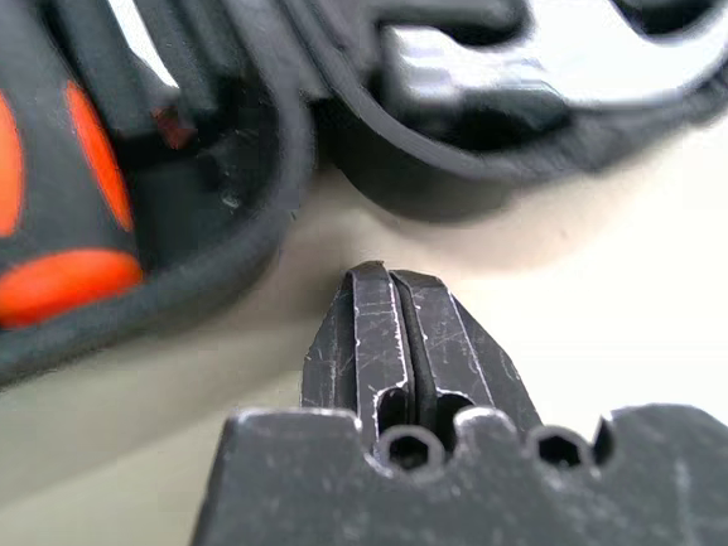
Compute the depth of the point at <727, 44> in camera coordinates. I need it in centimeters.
The point at <727, 44> has a depth from the camera of 10.8 cm.
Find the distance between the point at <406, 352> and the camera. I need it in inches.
The point at <406, 352> has a depth from the camera of 2.7 in.
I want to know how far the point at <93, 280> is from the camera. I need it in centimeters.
The depth of the point at <93, 280> is 7.0 cm.
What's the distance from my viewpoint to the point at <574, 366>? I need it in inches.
In camera coordinates, the point at <574, 366> has a depth of 4.1 in.
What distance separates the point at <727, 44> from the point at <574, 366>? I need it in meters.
The point at <727, 44> and the point at <574, 366> sit about 0.078 m from each other.
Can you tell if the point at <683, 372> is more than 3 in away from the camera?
Yes
